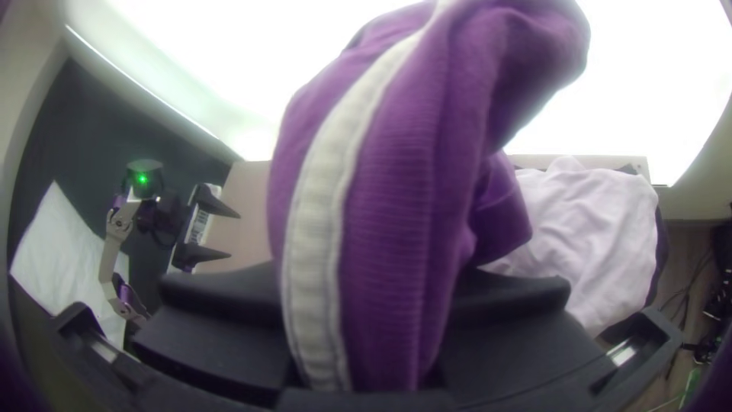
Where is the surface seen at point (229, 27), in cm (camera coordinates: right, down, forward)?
(-29.7, -32.1, 44.5)

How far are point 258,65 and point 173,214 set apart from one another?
394 millimetres

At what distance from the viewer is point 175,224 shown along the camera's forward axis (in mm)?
353

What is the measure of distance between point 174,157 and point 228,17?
143.3cm

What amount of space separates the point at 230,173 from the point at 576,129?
1072 millimetres

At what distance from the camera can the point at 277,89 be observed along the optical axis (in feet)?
2.080

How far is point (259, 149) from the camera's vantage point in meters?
1.091

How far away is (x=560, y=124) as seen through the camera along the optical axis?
34.3 cm

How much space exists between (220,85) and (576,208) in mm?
887

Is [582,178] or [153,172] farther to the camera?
[153,172]

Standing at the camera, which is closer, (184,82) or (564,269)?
(564,269)

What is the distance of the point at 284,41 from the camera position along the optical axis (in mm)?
462

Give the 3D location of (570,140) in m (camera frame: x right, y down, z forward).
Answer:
(0.327, -0.056, 0.323)

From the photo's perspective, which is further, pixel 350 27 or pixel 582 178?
pixel 350 27

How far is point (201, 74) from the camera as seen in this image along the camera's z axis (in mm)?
654

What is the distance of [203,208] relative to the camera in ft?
1.364

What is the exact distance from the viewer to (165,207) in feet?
1.091

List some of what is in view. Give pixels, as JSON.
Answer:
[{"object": "t-shirt", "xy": [389, 221]}]
